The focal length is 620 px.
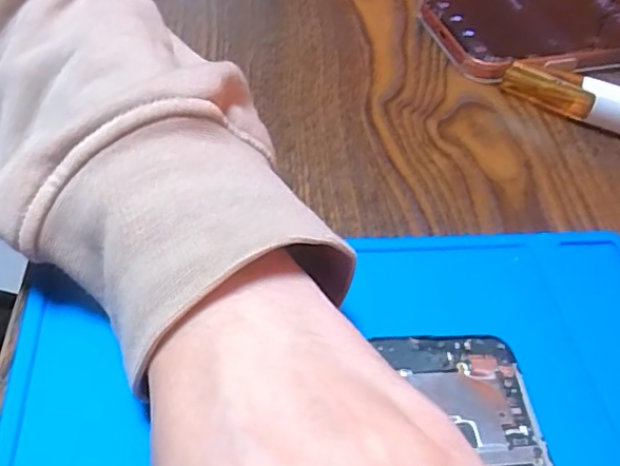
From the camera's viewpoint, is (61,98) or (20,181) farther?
(61,98)

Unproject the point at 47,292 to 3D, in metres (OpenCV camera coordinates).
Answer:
(-0.089, 0.020, 0.211)

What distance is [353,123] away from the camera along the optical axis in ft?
0.97

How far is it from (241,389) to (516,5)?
32.0 cm

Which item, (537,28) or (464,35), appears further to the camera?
(537,28)

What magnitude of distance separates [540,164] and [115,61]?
0.622 ft

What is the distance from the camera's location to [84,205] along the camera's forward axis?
0.18 meters

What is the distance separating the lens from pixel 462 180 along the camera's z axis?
27.5 centimetres

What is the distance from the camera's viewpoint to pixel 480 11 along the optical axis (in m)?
0.38

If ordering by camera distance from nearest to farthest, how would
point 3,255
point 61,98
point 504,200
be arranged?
point 61,98 → point 504,200 → point 3,255

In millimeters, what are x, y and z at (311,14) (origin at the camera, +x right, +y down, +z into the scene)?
(1, -128, 360)

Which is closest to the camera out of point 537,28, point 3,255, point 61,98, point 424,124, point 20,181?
point 20,181

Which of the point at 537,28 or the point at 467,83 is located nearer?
the point at 467,83

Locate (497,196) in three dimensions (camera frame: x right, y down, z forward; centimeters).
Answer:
(8.1, -1.6, 27.0)

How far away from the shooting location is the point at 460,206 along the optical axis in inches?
10.42

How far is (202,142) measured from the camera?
19.5cm

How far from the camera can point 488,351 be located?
0.21 meters

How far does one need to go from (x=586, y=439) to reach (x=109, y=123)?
0.593 feet

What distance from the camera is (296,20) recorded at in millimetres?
353

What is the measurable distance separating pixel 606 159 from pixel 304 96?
14.8 centimetres

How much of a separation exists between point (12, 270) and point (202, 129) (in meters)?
0.29

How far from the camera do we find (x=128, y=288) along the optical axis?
17.0 cm
